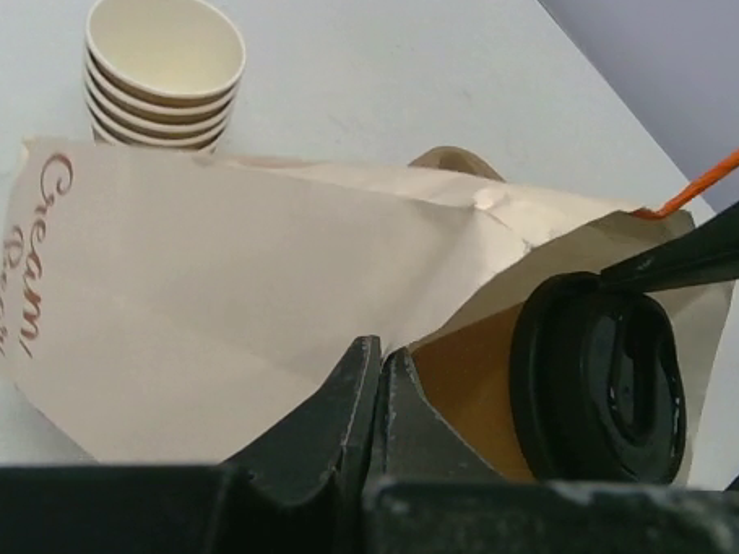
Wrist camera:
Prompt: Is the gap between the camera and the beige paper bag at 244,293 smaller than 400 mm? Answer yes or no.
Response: Yes

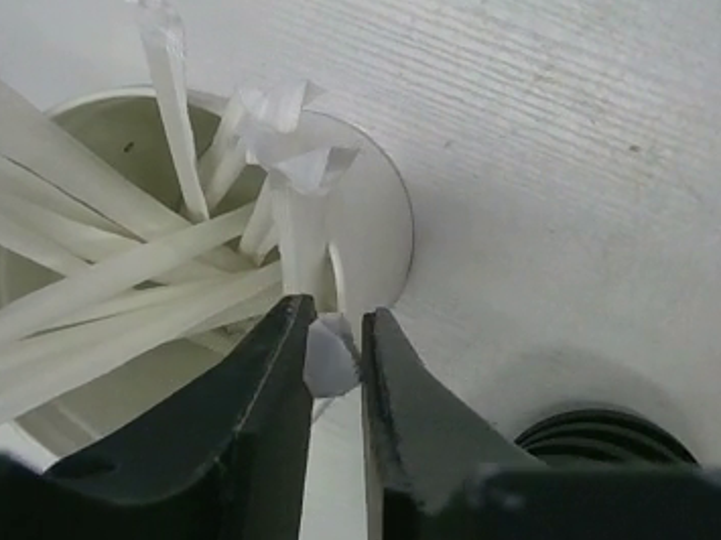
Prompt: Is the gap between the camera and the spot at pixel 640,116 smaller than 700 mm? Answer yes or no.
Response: Yes

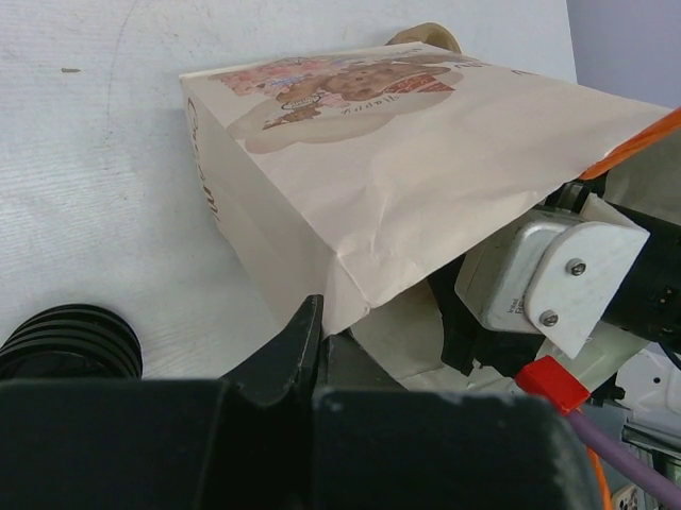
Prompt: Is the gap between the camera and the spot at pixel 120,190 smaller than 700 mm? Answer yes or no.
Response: Yes

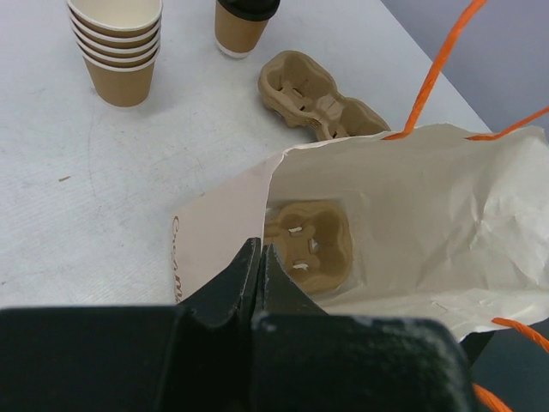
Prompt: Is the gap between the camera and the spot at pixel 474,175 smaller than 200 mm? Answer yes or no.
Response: No

